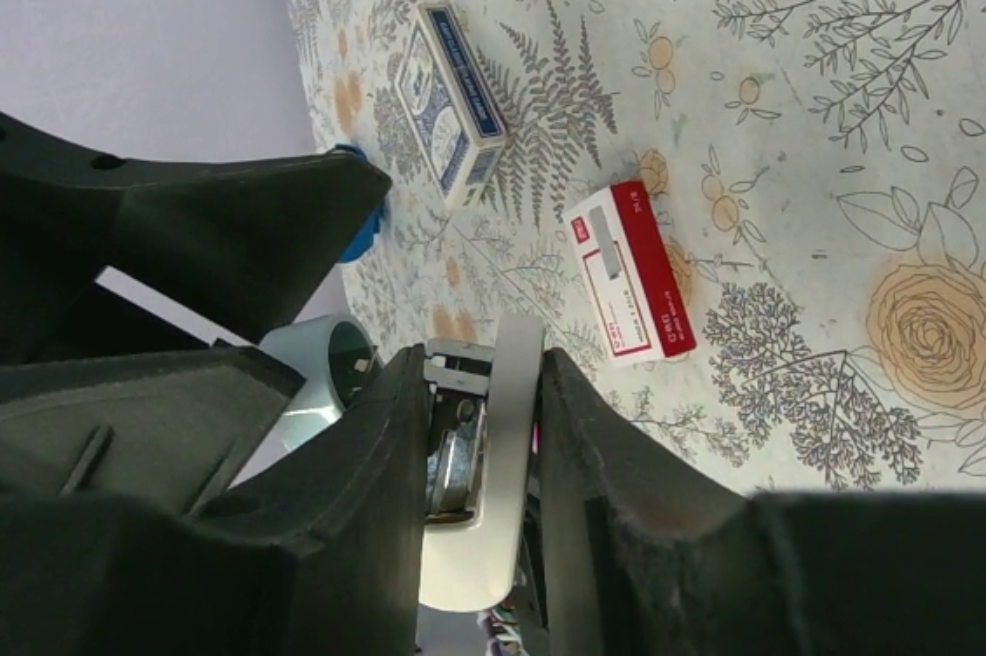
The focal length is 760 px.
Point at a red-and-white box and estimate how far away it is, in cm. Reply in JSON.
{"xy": [613, 220], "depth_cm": 28.5}
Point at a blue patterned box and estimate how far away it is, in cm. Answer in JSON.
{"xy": [442, 89], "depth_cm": 38.9}
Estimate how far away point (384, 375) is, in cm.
12.6
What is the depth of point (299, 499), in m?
0.076
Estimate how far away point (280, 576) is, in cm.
4.5
